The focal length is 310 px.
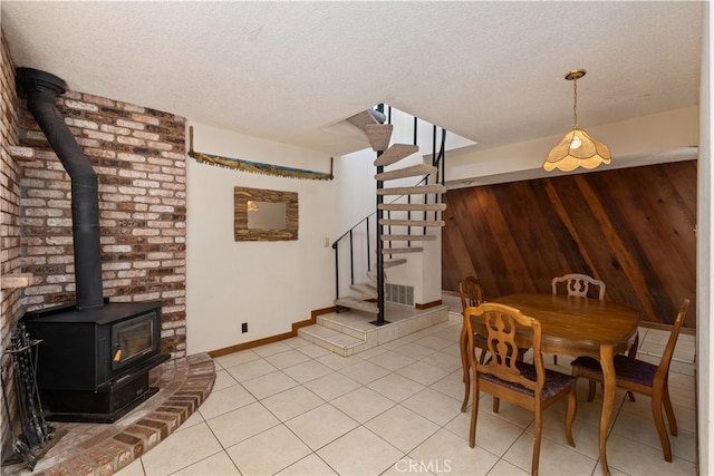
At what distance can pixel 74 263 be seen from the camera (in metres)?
2.46

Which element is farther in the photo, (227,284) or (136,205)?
(227,284)

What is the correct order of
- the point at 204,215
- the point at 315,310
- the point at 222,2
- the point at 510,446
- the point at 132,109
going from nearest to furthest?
1. the point at 222,2
2. the point at 510,446
3. the point at 132,109
4. the point at 204,215
5. the point at 315,310

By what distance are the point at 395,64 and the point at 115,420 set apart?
314cm

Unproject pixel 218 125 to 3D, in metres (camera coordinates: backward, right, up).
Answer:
(-3.40, -1.52, 1.23)

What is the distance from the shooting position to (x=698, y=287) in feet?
6.55

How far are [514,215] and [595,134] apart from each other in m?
2.01

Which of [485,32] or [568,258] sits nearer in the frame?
[485,32]

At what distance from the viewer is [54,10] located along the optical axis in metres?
1.65

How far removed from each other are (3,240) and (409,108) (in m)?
3.11

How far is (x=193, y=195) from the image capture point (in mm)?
3318

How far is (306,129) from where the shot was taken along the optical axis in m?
3.49

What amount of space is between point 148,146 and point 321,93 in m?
1.77

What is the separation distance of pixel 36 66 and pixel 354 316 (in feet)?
12.9

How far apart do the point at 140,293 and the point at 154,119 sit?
5.50 ft

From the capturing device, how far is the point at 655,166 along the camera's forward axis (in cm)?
392

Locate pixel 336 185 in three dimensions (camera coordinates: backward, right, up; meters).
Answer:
(-4.66, -0.31, 0.79)

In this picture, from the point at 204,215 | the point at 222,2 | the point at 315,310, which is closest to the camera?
the point at 222,2

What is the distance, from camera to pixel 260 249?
385cm

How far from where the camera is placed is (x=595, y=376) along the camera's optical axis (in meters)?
2.14

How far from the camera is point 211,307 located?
3443mm

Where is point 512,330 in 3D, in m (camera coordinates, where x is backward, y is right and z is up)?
(-1.85, 0.93, -0.55)

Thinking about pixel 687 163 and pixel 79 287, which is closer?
pixel 79 287
